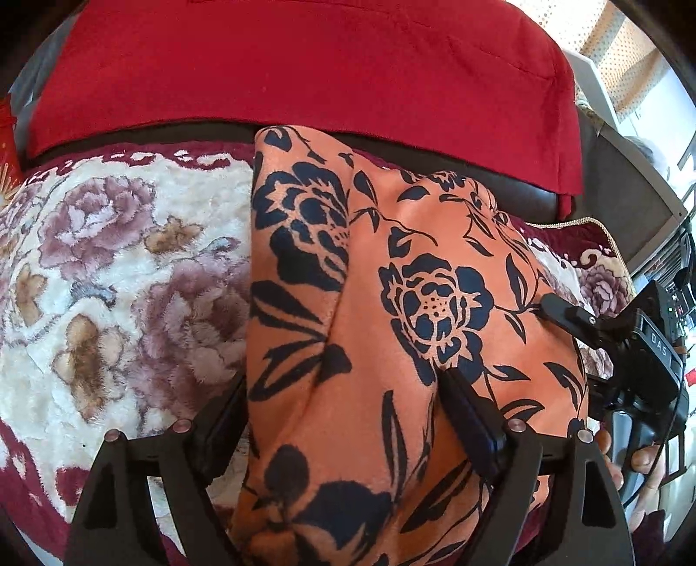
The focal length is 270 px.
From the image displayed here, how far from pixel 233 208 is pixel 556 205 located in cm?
64.8

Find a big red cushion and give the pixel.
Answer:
(304, 65)

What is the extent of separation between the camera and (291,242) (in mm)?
80

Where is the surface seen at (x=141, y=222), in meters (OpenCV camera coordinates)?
(-0.178, -0.066, 0.175)

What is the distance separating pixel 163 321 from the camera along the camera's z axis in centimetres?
14.4

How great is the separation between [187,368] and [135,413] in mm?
46

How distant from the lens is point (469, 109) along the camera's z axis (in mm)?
339

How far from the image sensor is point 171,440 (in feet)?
0.20

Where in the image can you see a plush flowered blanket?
(108, 261)

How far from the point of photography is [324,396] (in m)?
0.07

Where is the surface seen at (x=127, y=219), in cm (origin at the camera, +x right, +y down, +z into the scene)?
(-19.4, -6.9, 17.0)

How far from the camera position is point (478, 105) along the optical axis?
33.6 centimetres

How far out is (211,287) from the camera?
0.17 meters

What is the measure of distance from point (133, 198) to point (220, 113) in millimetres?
196

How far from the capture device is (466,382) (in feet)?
0.32

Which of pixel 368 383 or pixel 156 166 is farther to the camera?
pixel 156 166

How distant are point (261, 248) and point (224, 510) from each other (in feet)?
0.43

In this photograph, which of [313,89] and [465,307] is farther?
[313,89]

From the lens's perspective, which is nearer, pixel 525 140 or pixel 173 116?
pixel 173 116
